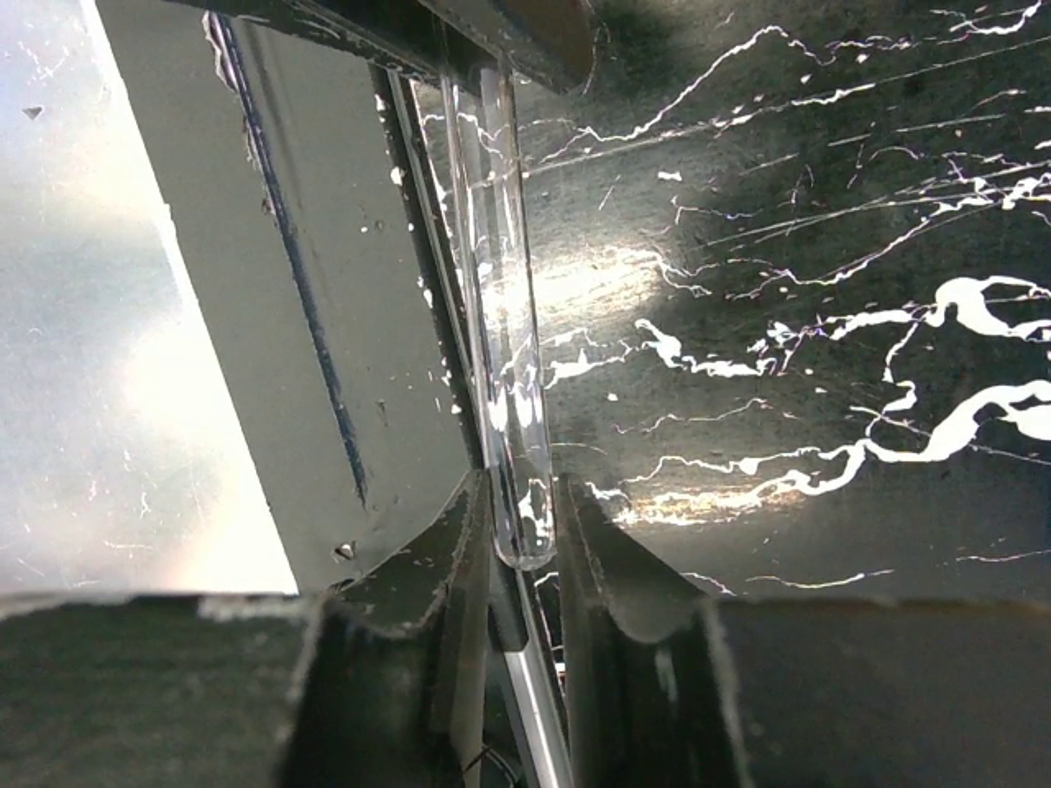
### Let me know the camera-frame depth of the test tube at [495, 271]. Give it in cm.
~13.4 centimetres

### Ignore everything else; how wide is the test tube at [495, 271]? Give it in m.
~0.014 metres

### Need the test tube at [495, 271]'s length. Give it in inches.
~4.3 inches

